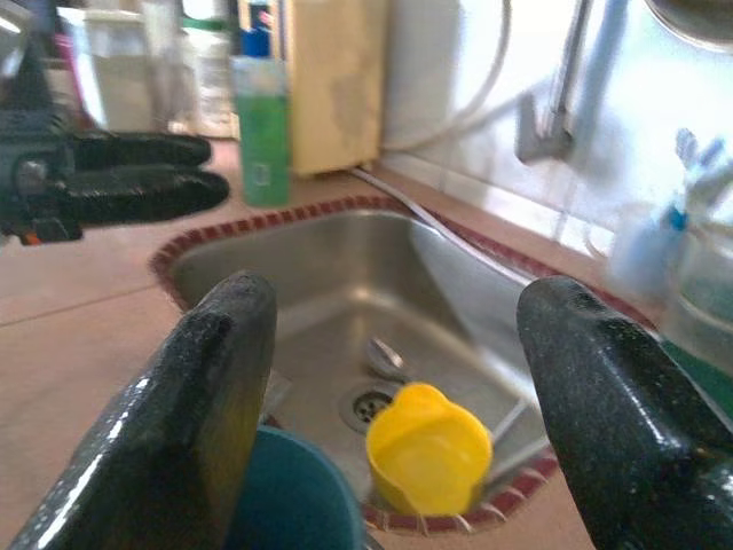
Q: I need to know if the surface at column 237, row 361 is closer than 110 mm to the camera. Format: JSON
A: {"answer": true}
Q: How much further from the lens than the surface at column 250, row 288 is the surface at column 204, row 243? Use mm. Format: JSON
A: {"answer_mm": 424}
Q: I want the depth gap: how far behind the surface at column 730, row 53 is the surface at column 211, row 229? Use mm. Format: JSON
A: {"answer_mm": 142}
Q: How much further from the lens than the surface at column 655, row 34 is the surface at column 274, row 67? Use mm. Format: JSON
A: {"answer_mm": 103}
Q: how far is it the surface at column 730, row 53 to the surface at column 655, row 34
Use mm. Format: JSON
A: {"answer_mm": 63}
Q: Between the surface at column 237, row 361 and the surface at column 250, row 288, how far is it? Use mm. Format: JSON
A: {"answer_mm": 21}
